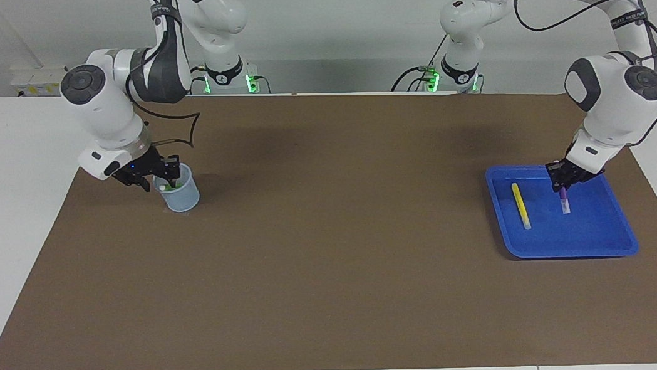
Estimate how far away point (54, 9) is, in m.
1.620
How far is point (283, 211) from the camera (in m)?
0.996
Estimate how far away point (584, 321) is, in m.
0.847
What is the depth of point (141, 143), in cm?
72.5
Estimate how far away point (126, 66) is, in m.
0.672
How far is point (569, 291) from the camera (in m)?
0.884
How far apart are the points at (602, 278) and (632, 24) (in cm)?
56.4
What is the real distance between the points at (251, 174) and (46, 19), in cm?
136.5
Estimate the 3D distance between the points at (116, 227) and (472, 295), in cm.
87.7
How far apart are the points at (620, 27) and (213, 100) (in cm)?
107.6
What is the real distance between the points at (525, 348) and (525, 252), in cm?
21.7
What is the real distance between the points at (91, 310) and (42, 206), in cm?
34.1
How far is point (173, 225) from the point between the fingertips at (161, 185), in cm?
11.6
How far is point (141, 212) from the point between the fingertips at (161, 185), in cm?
13.6
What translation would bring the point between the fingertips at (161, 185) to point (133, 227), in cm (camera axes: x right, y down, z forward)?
-9.6, 10.7, 5.2
